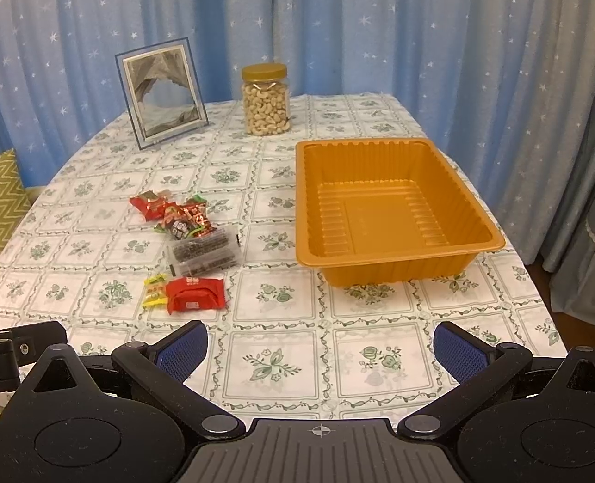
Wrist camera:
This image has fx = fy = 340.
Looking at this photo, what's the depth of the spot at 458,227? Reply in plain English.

The camera is 39.3 centimeters from the spot at 458,227.

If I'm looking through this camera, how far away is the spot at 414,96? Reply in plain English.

I'd estimate 98.2 centimeters.

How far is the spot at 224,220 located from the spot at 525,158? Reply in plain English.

Best guess: 120.2 centimeters.

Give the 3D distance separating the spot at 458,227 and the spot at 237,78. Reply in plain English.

Around 74.8 centimeters.

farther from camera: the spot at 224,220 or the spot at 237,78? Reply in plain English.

I think the spot at 237,78.

